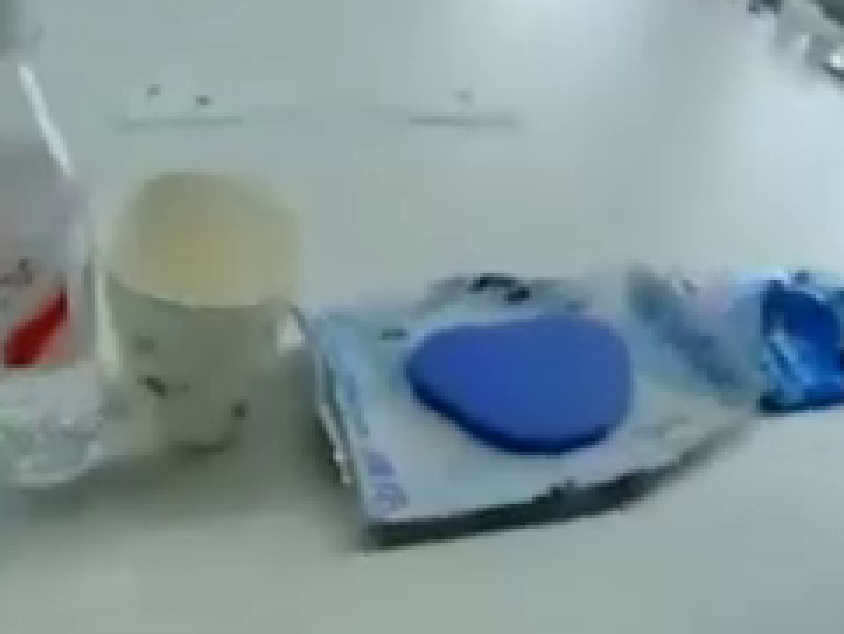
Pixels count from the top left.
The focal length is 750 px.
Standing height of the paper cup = 80 millimeters.
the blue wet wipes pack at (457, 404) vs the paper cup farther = The blue wet wipes pack.
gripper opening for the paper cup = 55 millimeters.
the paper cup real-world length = 94 millimeters.
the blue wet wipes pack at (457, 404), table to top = 27 millimeters.
